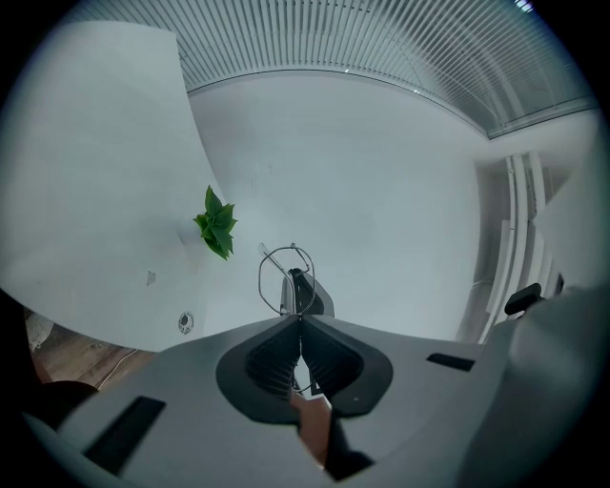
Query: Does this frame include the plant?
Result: yes
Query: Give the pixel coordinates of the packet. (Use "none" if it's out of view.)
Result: none
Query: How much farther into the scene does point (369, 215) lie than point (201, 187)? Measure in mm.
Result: about 224mm
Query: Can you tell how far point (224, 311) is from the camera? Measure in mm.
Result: about 526mm
